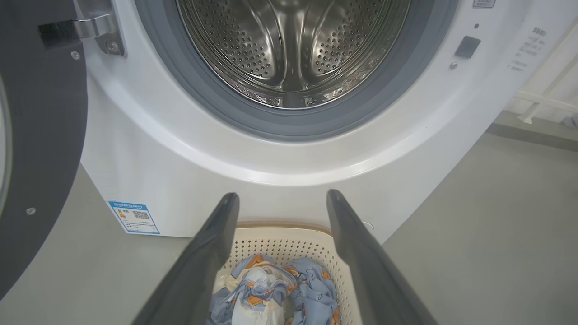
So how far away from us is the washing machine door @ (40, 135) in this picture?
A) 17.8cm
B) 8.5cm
A)

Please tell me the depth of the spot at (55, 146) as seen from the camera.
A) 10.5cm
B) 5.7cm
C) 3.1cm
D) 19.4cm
D)

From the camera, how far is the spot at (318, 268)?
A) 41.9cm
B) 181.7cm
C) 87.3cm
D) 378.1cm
A)

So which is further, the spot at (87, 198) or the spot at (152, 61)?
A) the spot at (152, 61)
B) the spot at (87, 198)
B)

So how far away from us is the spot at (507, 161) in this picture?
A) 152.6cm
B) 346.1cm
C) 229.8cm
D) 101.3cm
D)

